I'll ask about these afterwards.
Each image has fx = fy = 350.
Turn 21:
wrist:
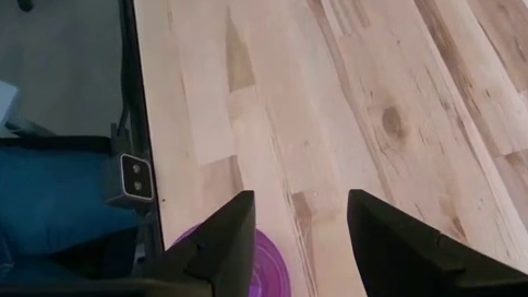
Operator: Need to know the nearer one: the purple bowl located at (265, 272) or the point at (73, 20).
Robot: The nearer one is the purple bowl located at (265, 272).
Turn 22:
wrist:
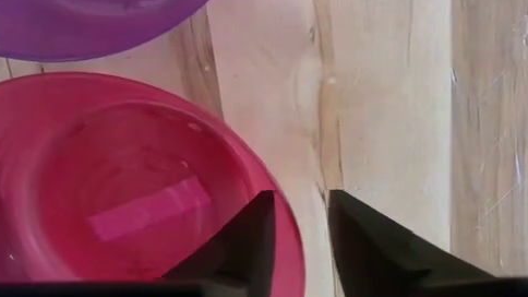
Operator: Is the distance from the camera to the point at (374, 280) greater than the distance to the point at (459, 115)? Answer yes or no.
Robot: No.
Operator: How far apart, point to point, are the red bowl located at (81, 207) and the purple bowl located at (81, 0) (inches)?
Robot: About 3.0 inches.
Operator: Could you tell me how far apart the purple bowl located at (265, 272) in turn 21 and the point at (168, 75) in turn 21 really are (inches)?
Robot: The distance is about 9.9 inches.
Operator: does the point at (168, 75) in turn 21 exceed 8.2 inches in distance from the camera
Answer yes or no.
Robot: Yes.
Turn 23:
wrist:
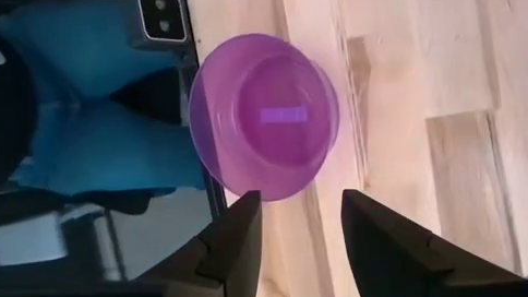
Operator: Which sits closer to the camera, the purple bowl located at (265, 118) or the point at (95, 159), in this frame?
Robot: The purple bowl located at (265, 118), by the look of it.
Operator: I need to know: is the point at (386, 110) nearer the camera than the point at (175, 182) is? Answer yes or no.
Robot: Yes.
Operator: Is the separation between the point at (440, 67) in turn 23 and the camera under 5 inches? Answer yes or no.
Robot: No.
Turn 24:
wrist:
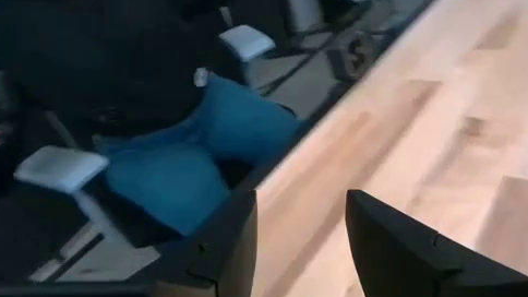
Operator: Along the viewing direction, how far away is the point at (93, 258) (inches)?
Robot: About 60.9 inches from the camera.
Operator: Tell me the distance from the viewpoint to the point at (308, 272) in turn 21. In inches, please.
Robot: Depth: 12.5 inches.
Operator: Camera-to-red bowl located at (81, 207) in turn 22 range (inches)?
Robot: Somewhere near 5.4 inches.
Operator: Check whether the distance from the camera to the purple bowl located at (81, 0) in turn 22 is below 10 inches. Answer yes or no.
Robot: Yes.
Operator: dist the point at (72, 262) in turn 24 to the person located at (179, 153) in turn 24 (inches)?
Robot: Somewhere around 44.2 inches.
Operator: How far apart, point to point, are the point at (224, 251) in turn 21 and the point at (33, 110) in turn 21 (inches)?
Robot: About 78.1 inches apart.
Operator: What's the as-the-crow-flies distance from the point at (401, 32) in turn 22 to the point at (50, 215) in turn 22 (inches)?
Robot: roughly 5.9 inches
